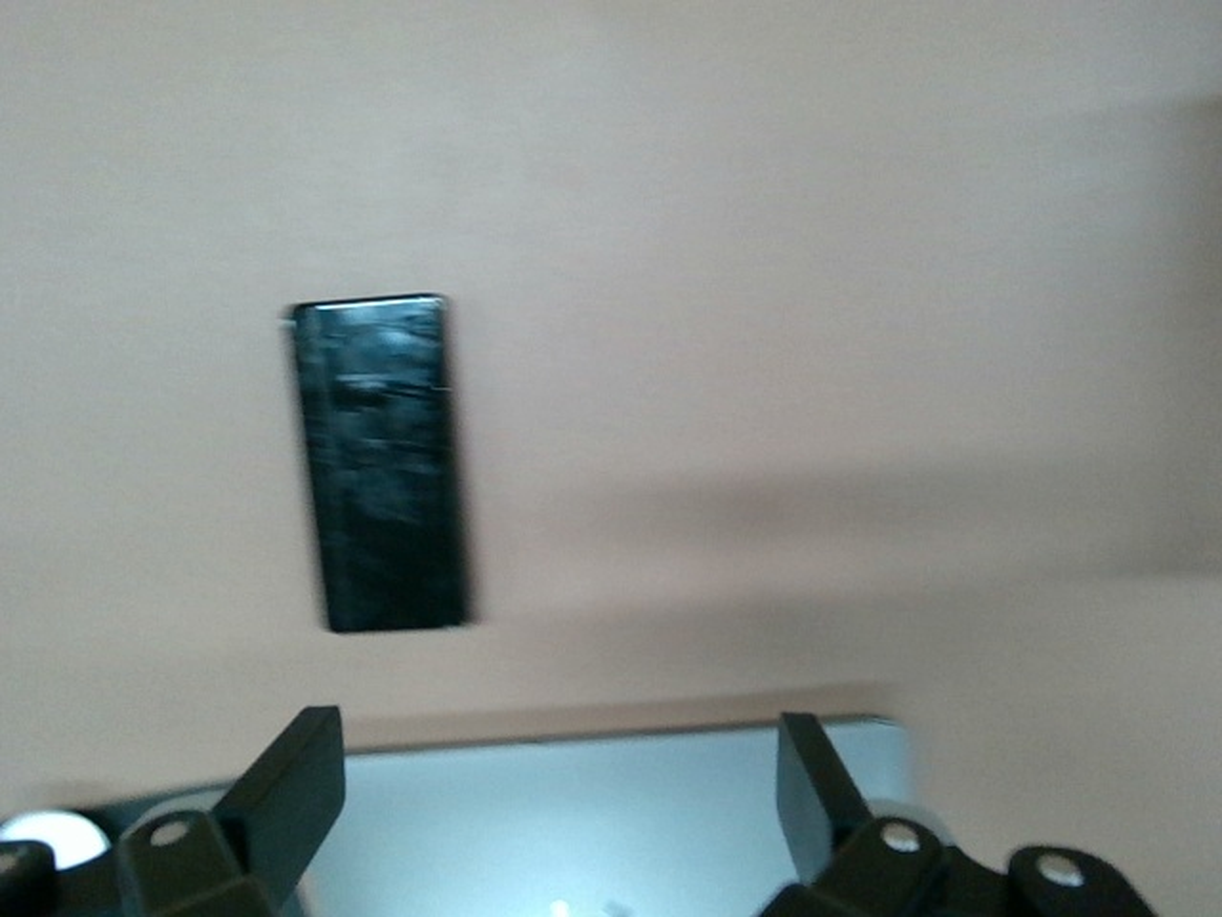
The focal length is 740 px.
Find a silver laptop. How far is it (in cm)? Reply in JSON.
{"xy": [575, 824], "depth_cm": 37.7}
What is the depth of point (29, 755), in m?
0.384
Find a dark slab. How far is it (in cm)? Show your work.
Pixel: (379, 465)
Edge pixels: (365, 298), (393, 631)
Apparent size = sqrt((393 - 365)^2 + (631 - 298)^2) = 334 px
Real size ≈ 16.2 cm
Depth = focal length * real size / apparent size = 740 * 16.2 / 334 = 35.9 cm
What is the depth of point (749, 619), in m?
0.364
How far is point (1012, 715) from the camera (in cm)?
36.9
